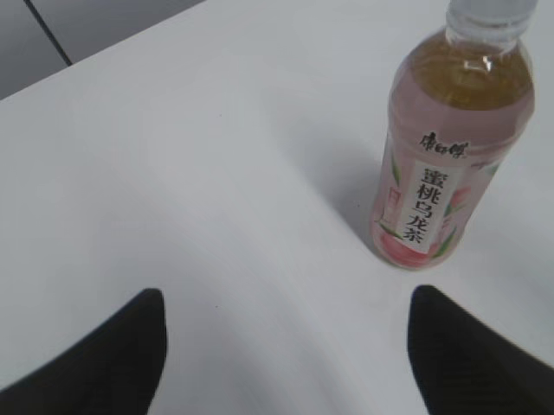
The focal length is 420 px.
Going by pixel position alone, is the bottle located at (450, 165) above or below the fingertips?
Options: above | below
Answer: above
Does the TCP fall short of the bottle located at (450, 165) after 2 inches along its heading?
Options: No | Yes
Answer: Yes
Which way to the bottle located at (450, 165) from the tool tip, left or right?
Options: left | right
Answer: right
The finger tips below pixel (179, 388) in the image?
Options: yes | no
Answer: no
